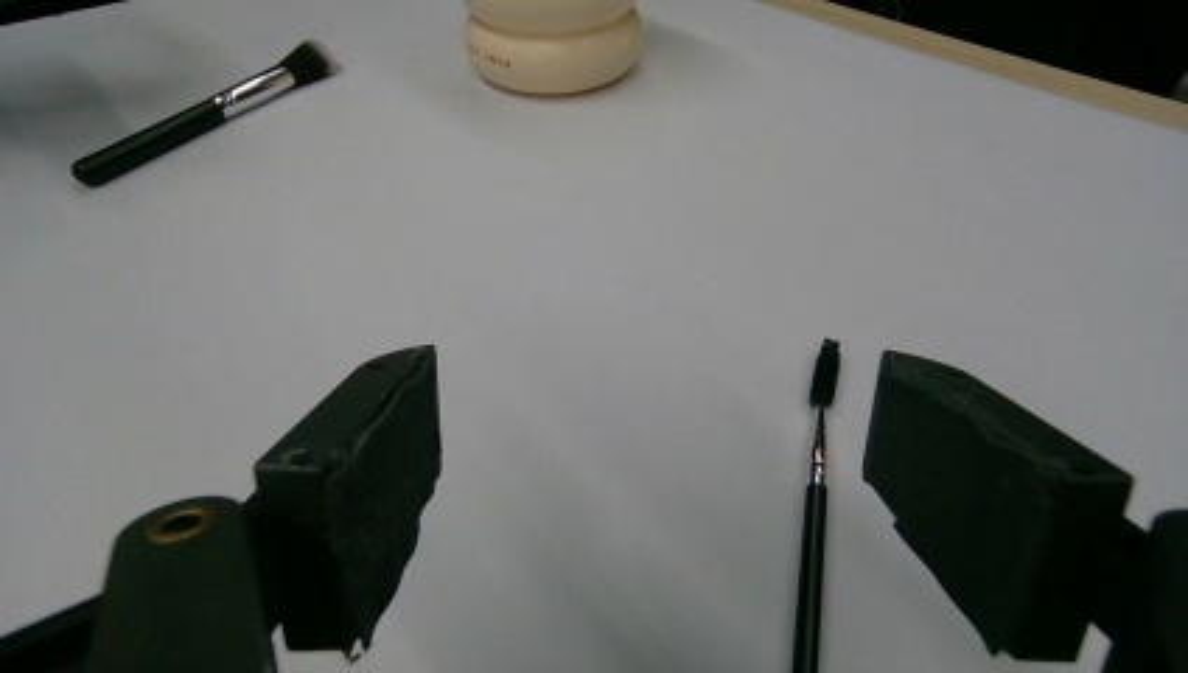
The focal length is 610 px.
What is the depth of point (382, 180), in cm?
28.4
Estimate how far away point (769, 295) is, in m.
0.23
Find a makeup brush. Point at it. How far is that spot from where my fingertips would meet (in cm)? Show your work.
Where the fingertips would meet: pixel (641, 371), depth ≈ 11.2 cm
Makeup brush: pixel (306, 65), depth ≈ 35.1 cm
Ahead = object depth − fingertip depth = 35.1 − 11.2 = 23.9 cm
Right of the fingertips ≈ -17.5 cm
Down from the fingertips ≈ -16.3 cm
Distance = √(ahead² + right² + down²) = √(23.9² + (-17.5)² + (-16.3)²) = 33.8 cm
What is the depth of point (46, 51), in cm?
39.1
